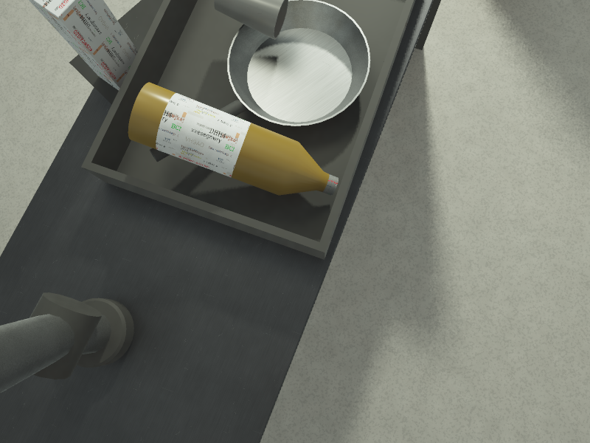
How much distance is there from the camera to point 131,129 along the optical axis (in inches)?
22.85

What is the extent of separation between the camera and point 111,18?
2.055 feet

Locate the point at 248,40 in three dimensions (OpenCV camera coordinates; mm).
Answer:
(-81, -320, 735)

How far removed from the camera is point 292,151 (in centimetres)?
60.7

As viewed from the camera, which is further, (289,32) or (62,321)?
(289,32)

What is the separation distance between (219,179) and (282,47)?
0.882ft

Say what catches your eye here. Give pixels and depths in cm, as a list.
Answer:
- pan (298,67): 74.0 cm
- bottle (224,143): 58.7 cm

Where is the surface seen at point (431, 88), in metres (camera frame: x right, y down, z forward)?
(0.558, -0.546, 1.708)

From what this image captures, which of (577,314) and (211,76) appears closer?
(211,76)

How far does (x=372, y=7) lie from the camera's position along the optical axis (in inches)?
30.03

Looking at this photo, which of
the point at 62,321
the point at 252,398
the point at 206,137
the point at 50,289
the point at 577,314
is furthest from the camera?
the point at 577,314

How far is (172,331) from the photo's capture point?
656 mm

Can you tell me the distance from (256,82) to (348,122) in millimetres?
180

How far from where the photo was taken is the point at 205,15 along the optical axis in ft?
2.560

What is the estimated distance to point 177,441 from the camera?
2.032 ft

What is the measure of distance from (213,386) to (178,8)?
2.107 ft

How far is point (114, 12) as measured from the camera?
6.178ft

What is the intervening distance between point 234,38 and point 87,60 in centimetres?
24.8
